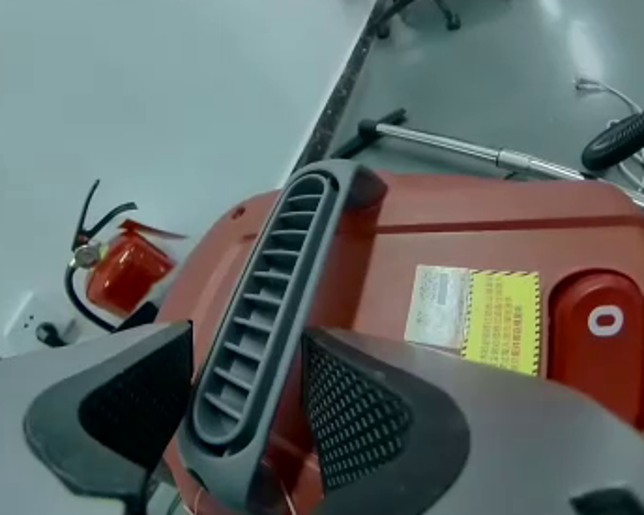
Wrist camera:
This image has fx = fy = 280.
What depth would a depth sensor at the camera report for the grey ribbed handle @ (270, 283), in millimetres? No need to be exact.
Answer: Around 105 mm.
Tell me the distance from the viewpoint to point (96, 203). Report lengths in millimetres. No need to be exact.
Answer: That's 376 mm.
how far away is point (96, 203) from the grey ribbed handle @ (270, 283)
Report lengths in millimetres. No need to be exact.
Answer: Around 458 mm, point to point.
depth from camera for point (103, 51)
Report lengths in millimetres. No need to be exact.
Answer: Somewhere near 317 mm.
How far back is point (6, 317) relative to point (437, 264), as seen by the camera, in millimetres? No need to be exact.
Answer: Something like 157 mm.
camera to point (29, 281) distance pls
Report lengths in millimetres. No need to be exact.
Answer: Estimated at 306 mm.
what depth is point (386, 317) at
Report lengths in millimetres. No need to be exact.
Answer: Maybe 123 mm.
Determine whether point (55, 161) is located at a distance greater than 700 mm from the camera. Write 1 for yes and 0 for no.
Answer: 0
